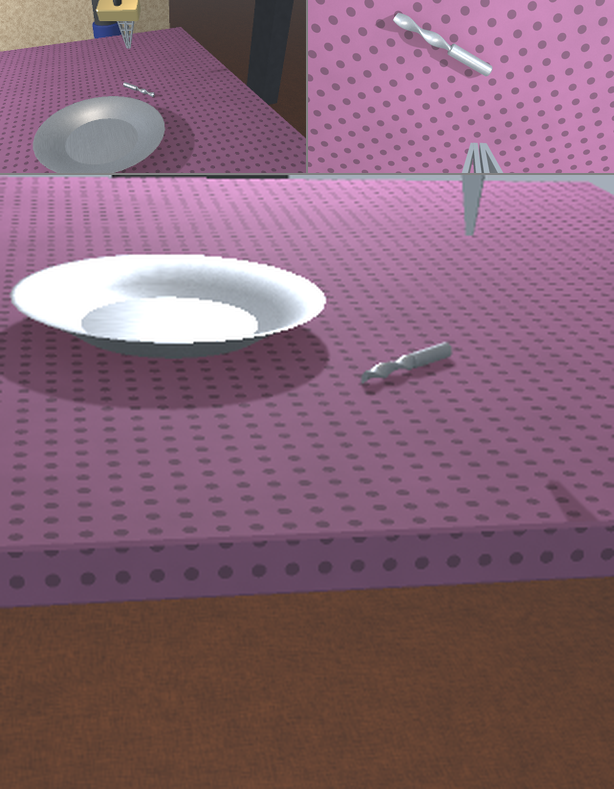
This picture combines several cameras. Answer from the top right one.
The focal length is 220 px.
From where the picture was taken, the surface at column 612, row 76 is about 7 inches away.
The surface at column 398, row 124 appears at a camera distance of 8 inches.
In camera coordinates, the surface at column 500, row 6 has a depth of 6 inches.
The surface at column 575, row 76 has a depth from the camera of 7 inches.
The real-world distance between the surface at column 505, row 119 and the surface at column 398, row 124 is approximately 4 inches.
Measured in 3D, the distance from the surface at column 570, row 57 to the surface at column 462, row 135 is 4 inches.
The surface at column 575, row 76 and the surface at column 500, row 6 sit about 3 inches from each other.
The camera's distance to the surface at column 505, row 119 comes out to 8 inches.
